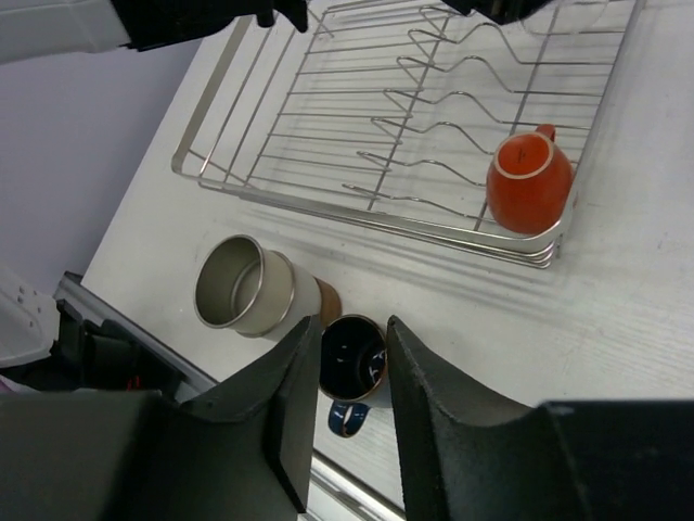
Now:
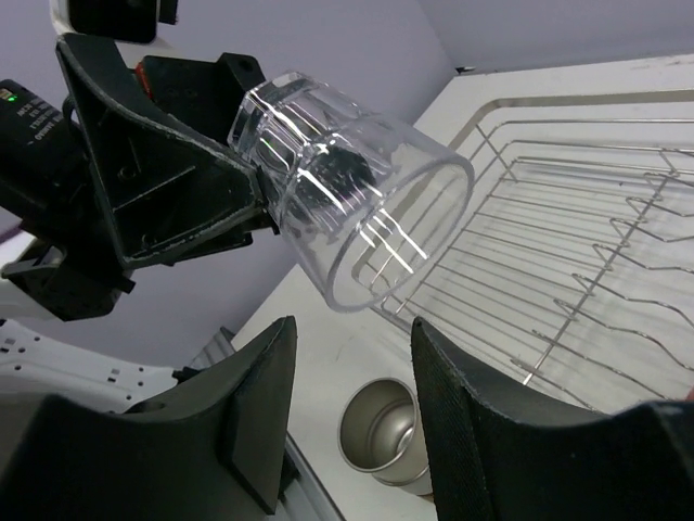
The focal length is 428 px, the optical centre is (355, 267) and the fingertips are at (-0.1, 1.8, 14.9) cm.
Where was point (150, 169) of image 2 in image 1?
out of view
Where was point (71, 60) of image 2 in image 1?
out of view
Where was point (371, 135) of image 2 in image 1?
out of view
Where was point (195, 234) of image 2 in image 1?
out of view
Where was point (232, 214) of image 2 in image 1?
out of view
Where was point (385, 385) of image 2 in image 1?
[238, 246]
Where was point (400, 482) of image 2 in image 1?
[264, 331]
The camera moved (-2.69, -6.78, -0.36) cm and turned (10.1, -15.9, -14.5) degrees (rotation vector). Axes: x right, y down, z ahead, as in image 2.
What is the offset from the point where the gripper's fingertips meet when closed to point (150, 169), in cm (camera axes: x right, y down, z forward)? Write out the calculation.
Same point in image 1: out of view, so can't triangulate
Estimated depth ≈ 17.5 cm
Right of the camera = (x - centre x) * depth / focal length = (150 - 355) * 17.5 / 428 = -8.4 cm
Down from the camera = (y - centre y) * depth / focal length = (169 - 267) * 17.5 / 428 = -4.0 cm
From the fingertips = (right, down, depth) - fingertips = (-8.4, -4.0, 17.5) - (-0.1, 1.8, 14.9) = (-8.3, -5.8, 2.6) cm
Would closing now pinch that exact spot? no
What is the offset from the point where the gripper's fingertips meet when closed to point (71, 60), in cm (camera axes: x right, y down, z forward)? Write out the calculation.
Same point in image 1: out of view, so can't triangulate
Estimated depth ≈ 16.7 cm
Right of the camera ≈ -11.3 cm
Down from the camera ≈ -8.2 cm
From the fingertips = (right, down, depth) - fingertips = (-11.3, -8.2, 16.7) - (-0.1, 1.8, 14.9) = (-11.2, -10.0, 1.8) cm
Would closing now pinch that exact spot? no
